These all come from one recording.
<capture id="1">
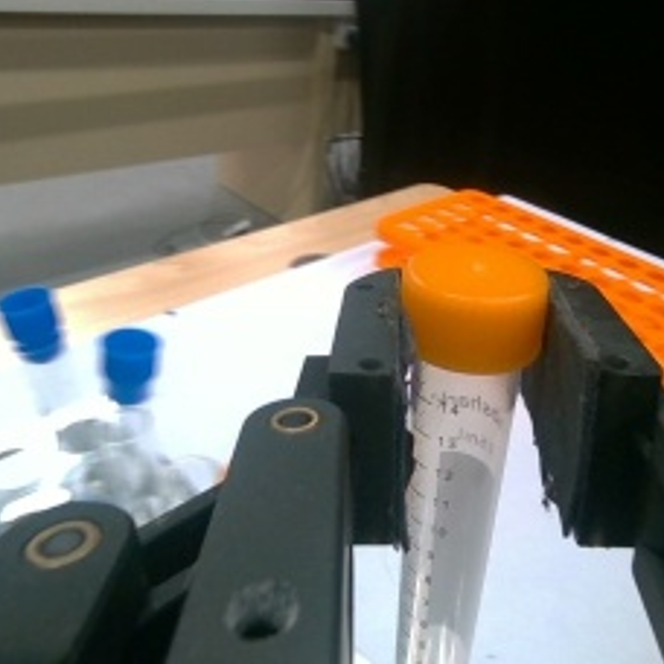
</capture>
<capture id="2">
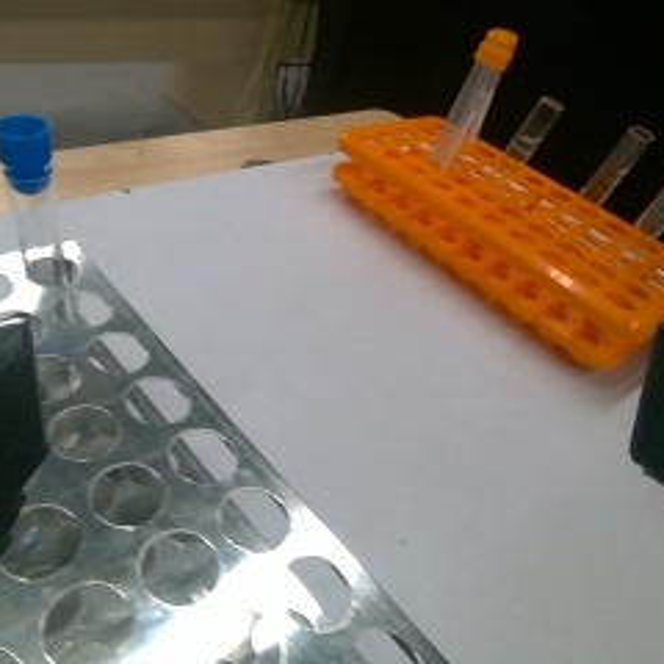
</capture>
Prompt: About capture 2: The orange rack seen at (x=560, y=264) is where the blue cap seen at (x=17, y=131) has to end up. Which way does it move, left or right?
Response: Right.

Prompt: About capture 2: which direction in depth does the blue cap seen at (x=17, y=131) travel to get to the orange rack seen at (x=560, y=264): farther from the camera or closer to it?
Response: Farther.

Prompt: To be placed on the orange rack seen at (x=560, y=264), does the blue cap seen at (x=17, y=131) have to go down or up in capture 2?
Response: Down.

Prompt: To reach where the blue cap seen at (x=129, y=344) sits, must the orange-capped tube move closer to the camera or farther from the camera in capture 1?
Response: Farther.

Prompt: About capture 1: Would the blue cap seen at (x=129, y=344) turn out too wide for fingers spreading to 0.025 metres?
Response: No.

